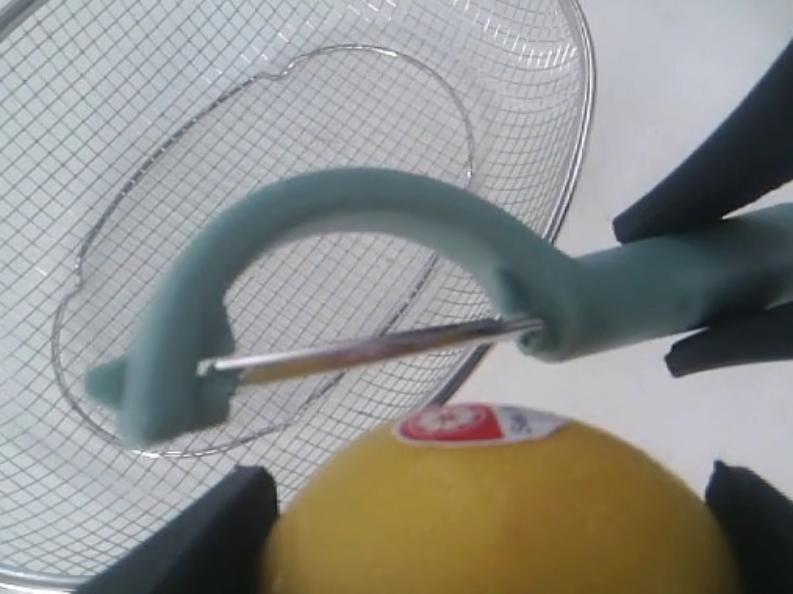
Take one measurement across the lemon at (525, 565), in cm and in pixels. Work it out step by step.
Physical size ~ 5.8 cm
Opposite edges: (265, 565), (732, 565)
Size in the image = 732 - 265 = 467 px
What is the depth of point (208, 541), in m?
0.091
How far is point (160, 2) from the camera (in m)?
0.324
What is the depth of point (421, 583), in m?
0.082
